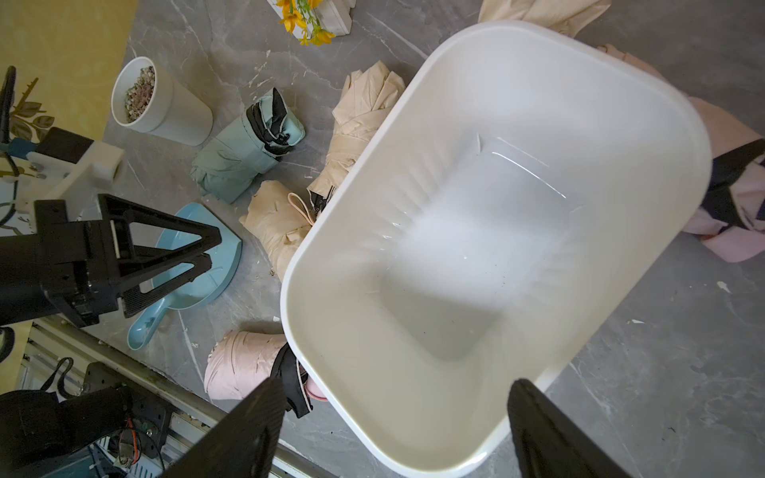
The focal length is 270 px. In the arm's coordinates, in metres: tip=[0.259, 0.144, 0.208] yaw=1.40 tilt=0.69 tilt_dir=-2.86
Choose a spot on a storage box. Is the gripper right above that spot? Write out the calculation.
Storage box: pixel (289, 289)
Going straight down, the gripper lands at: (456, 320)
Offset right in the image ≈ -0.101 m
Offset up in the image ≈ 0.031 m
Image right, in the arm's axes = (cos(yaw), sin(yaw)) = (cos(1.40), sin(1.40)) = (0.170, 0.985)
Image up, in the arm's axes = (-sin(yaw), cos(yaw)) = (-0.985, 0.170)
Move = offset right × image right + offset up × image up = -0.101 × (0.170, 0.985) + 0.031 × (-0.985, 0.170) = (-0.048, -0.094) m
New position = tip + move = (0.259, 0.144) + (-0.048, -0.094) = (0.211, 0.050) m
Distance to move = √((-0.048)² + (-0.094)²) = 0.106 m
Lined up (within 0.02 m)? 0.106 ≥ 0.02, so no
